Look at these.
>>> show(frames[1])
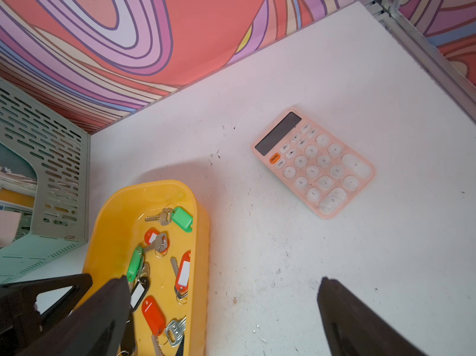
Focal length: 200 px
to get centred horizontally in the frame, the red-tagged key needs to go right.
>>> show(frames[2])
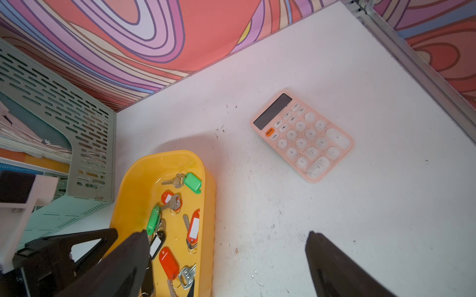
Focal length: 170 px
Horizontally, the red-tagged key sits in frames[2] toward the left.
